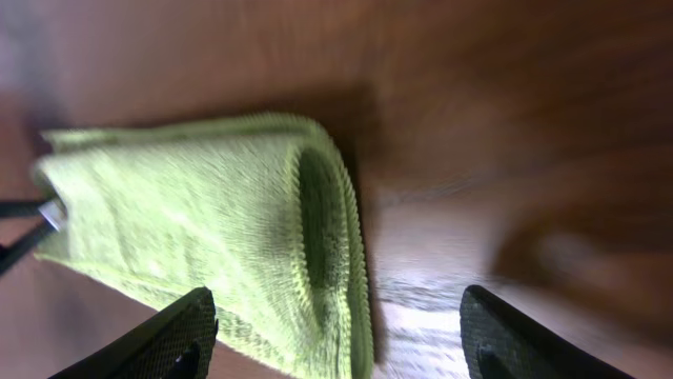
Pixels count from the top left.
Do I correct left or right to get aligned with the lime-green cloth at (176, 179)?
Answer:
left
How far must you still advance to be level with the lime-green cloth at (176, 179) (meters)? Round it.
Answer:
0.07 meters
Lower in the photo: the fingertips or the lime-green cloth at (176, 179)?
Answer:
the fingertips
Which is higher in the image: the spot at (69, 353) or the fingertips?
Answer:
the fingertips
